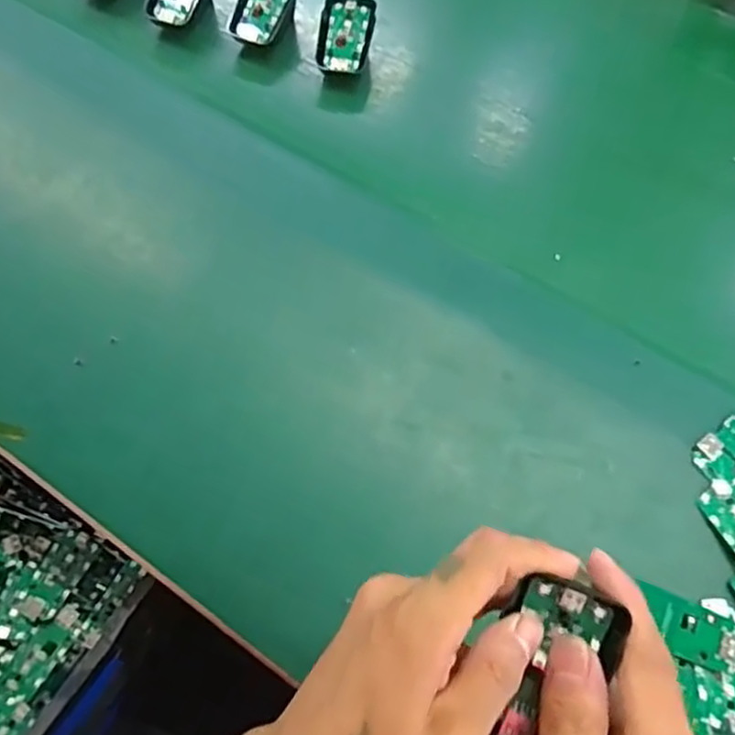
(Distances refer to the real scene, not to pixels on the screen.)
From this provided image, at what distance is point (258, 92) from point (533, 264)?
0.909 ft

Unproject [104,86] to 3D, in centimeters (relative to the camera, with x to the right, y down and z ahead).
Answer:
(-21.8, -23.3, 57.0)

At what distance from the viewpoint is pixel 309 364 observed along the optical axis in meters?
0.473

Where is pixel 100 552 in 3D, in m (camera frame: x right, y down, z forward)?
(-0.195, 0.135, 0.510)

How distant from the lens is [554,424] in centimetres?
45.0

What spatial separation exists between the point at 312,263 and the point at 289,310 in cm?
4.3

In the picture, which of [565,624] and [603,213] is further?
[603,213]

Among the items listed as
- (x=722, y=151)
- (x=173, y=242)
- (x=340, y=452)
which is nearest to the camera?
(x=340, y=452)

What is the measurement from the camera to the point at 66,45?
592mm

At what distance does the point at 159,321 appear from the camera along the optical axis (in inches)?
18.89

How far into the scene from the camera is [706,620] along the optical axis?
0.397m

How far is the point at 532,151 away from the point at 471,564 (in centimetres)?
42.4

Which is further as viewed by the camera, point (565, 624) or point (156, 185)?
point (156, 185)

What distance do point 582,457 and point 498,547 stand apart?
20.4 cm

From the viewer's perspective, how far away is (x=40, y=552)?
1.667ft

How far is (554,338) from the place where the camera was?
0.487 m

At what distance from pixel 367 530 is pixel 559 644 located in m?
0.171

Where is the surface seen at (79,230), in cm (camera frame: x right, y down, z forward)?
(-20.8, -9.9, 49.8)

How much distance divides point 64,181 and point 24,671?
0.347 metres

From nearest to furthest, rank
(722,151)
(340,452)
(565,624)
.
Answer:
(565,624) < (340,452) < (722,151)

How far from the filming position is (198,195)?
52.4 cm

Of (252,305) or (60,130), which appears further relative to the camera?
(60,130)

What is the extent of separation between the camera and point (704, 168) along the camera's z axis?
0.562m
